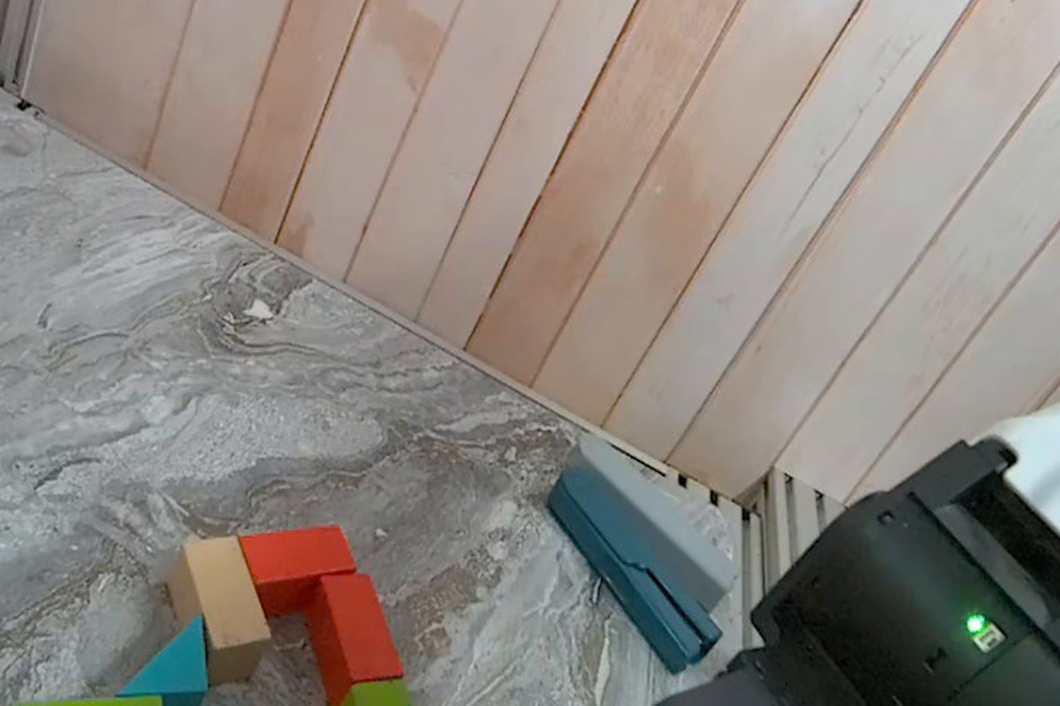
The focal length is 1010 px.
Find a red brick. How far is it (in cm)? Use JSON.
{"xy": [354, 646], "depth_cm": 50.4}
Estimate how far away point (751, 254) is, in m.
0.798
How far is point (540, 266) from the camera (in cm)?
83.4
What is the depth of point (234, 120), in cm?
83.0
